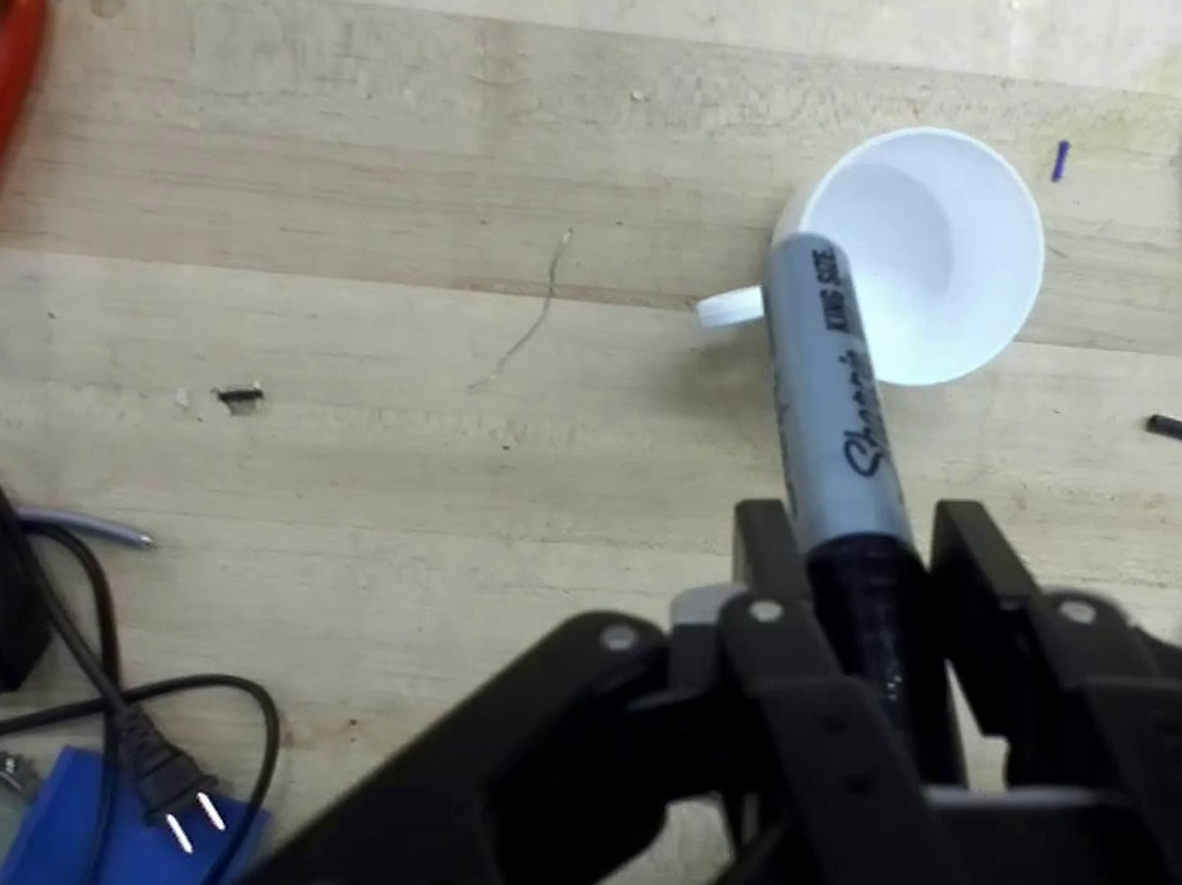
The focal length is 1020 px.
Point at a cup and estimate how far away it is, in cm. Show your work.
Location: (925, 209)
Opposite edges: (854, 150), (1001, 349)
Apparent size = sqrt((1001 - 854)^2 + (349 - 150)^2) = 247 px
Physical size ≈ 7.4 cm
Distance from the camera = focal length * physical size / apparent size = 1020 * 7.4 / 247 = 30.6 cm
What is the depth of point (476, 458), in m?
0.39
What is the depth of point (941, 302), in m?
0.32
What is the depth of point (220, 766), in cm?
40.7
